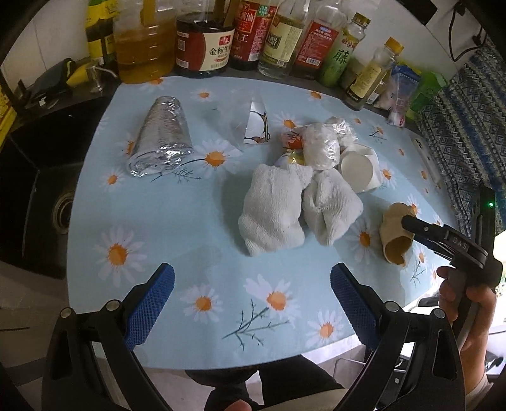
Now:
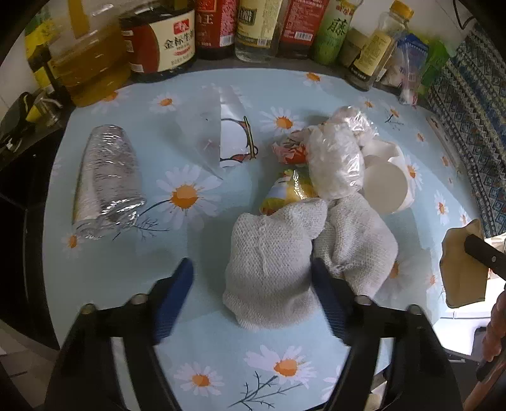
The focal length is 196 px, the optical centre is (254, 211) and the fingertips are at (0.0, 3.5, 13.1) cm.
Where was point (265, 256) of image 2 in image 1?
[273, 184]
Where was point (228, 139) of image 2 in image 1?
[252, 125]
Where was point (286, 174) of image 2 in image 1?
[288, 151]
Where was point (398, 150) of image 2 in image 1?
[373, 152]
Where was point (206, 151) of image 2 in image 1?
[235, 130]
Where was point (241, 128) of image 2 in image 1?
[262, 120]
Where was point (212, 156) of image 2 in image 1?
[239, 135]
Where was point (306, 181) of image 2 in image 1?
[301, 158]
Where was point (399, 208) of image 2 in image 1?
[367, 187]
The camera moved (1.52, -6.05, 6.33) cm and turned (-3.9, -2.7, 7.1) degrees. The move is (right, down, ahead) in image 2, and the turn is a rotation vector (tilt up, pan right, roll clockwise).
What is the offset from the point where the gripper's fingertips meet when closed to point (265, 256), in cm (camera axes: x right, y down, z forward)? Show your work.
Same point in image 1: (273, 184)
Lens distortion: small
With the camera's turn undone = (273, 184) rotated by (3.9, 2.7, -7.1) degrees = (278, 167)
Parallax in y = 167 - 256 = -89 px
Pixels from centre = 167 - 211 = -44 px
Depth = (focal length * move down - pixels from centre * move ahead) / parallax = (196 * (-6.05) - (-44) * 6.33) / (-89) = (-1185.8 - (-278.52)) / (-89) = -907.28 / (-89) = 10.2 cm
Right of the camera = (x - centre x) * depth / focal length = (265 - 254) * 10.2 / 196 = 0.6 cm
Down from the camera = (y - centre y) * depth / focal length = (256 - 211) * 10.2 / 196 = 2.3 cm
Offset = (right, down, depth) - fingertips = (0.6, 2.3, 10.2) - (0.0, 3.5, 13.1) = (0.6, -1.2, -2.9) cm
Between the fingers? maybe
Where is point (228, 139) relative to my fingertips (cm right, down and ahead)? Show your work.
Same point in image 1: (252, 125)
Lens distortion: too large to triangulate
Depth by eye ~ 14.9 cm
Right of the camera ~ -2.1 cm
Down from the camera ~ -5.8 cm
Offset = (right, down, depth) - fingertips = (-2.1, -5.8, 14.9) - (0.0, 3.5, 13.1) = (-2.1, -9.3, 1.8) cm
Between the fingers? no
